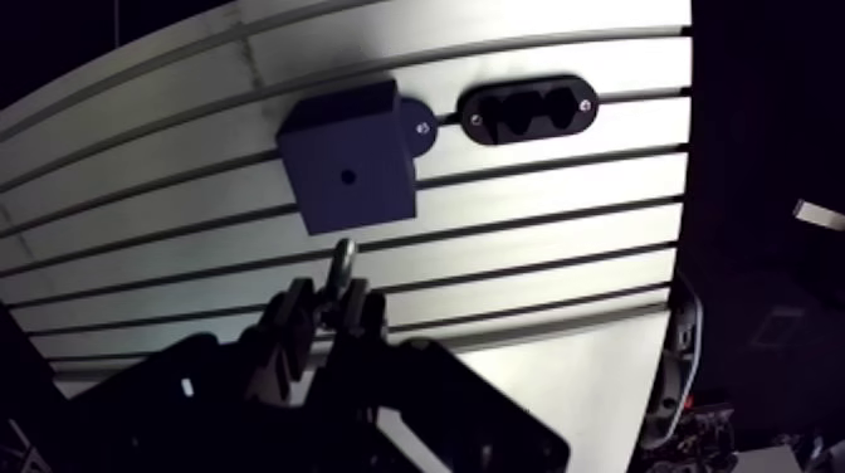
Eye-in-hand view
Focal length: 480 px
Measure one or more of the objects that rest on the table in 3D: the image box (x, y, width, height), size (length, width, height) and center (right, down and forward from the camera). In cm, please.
- dark blue box: [277, 81, 139, 153], [7.7, 7.6, 7.1], [-4.5, -5.9, 32.2] cm
- black oval plate: [458, 75, 141, 70], [10.1, 4.2, 3.9], [7.7, -8.7, 32.4] cm

